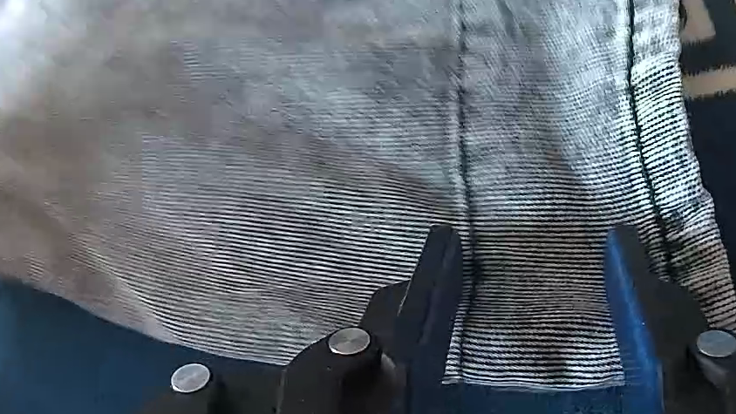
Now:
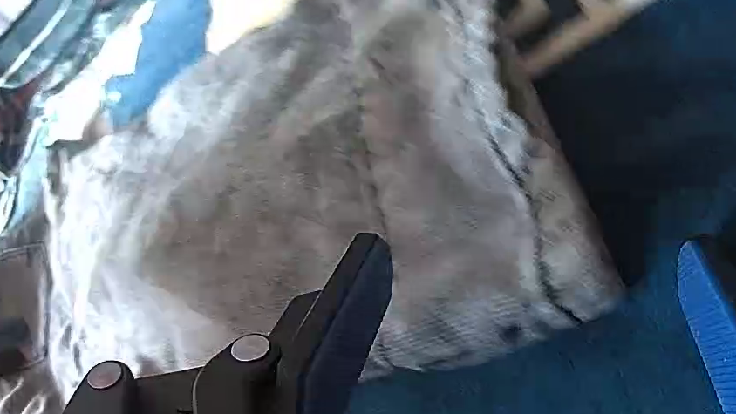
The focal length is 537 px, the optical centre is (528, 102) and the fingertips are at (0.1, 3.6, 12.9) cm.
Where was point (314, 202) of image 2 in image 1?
[373, 137]
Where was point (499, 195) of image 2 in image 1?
[631, 228]
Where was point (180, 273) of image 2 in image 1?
[151, 151]
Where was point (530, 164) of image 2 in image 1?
[687, 211]
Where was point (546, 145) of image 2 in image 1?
[708, 198]
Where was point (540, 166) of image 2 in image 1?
[698, 218]
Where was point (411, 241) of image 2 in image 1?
[504, 237]
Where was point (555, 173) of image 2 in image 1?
[710, 232]
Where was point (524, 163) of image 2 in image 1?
[680, 207]
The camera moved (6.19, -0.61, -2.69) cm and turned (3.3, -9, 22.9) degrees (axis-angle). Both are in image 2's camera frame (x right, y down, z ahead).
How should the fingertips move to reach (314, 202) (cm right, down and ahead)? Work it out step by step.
Same point in image 1: (373, 137)
Lens distortion: significant, but it mostly cancels in the depth
Corrected for the turn = (373, 137) rotated by (-3.3, 9, -22.9) degrees = (489, 206)
Shift in x = 489 - 314 = 175 px
Pixels from centre = 489 - 528 = -39 px
Depth = (focal length · move right - pixels from centre · move ahead) / shift = (537 · 6.19 - (-39) · (-2.69)) / 175 = (3324.03 - 104.91) / 175 = 3219.12 / 175 = 18.4 cm
Right of the camera ≈ -7.9 cm
Down from the camera ≈ 3.7 cm
Offset = (right, down, depth) - fingertips = (-7.9, 3.7, 18.4) - (0.1, 3.6, 12.9) = (-8.0, 0.1, 5.5) cm
Between the fingers? no
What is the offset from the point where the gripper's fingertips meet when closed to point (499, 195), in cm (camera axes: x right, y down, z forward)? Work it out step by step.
Same point in image 1: (631, 228)
Lens distortion: small
Corrected for the turn = (631, 228) rotated by (-3.3, 9, -22.9) degrees = (773, 197)
Shift in x = 773 - 499 = 274 px
Pixels from centre = 773 - 528 = 245 px
Depth = (focal length · move right - pixels from centre · move ahead) / shift = (537 · 6.19 - 245 · (-2.69)) / 274 = (3324.03 - (-659.05)) / 274 = 3983.08 / 274 = 14.5 cm
Right of the camera = (x - centre x) · depth / focal length = (499 - 528) · 14.5 / 537 = -0.8 cm
Down from the camera = (y - centre y) · depth / focal length = (195 - 102) · 14.5 / 537 = 2.5 cm
Offset = (right, down, depth) - fingertips = (-0.8, 2.5, 14.5) - (0.1, 3.6, 12.9) = (-0.9, -1.1, 1.6) cm
Between the fingers? no
